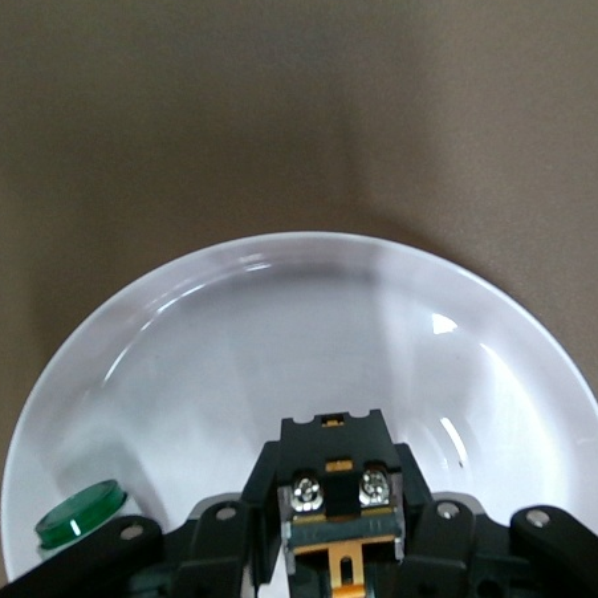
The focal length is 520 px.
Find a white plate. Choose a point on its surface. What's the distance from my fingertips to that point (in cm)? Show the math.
Where the fingertips would meet: pixel (339, 468), depth ≈ 16.4 cm
White plate: pixel (247, 333), depth ≈ 15.6 cm
Forward = object depth - fingertip depth = 15.6 - 16.4 = -0.8 cm
Right of the fingertips ≈ -2.7 cm
Down from the fingertips ≈ -4.4 cm
Total distance = √(forward² + right² + down²) = √((-0.8)² + (-2.7)² + (-4.4)²) = 5.2 cm
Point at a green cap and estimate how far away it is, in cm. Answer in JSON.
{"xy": [88, 508], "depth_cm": 14.0}
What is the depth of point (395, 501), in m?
0.110
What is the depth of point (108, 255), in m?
0.156
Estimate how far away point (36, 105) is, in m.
0.149
